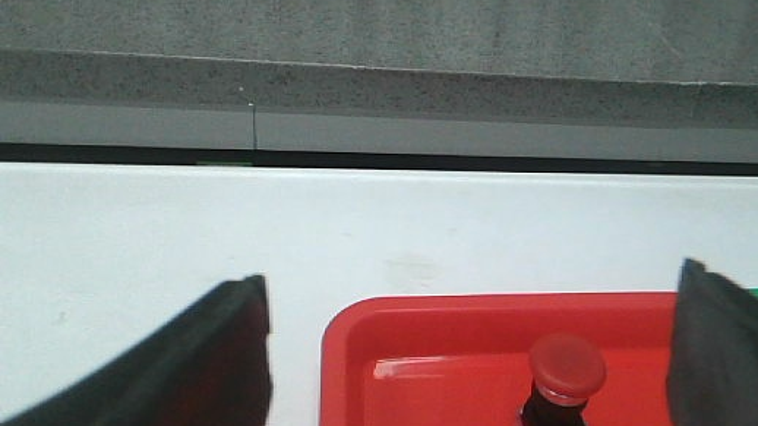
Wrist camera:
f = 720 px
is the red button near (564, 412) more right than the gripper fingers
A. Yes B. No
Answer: A
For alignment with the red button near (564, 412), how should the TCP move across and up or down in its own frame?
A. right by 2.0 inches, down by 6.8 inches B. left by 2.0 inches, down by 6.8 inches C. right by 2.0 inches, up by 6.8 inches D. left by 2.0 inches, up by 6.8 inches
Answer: A
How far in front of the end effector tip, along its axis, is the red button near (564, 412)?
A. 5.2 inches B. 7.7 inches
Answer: B
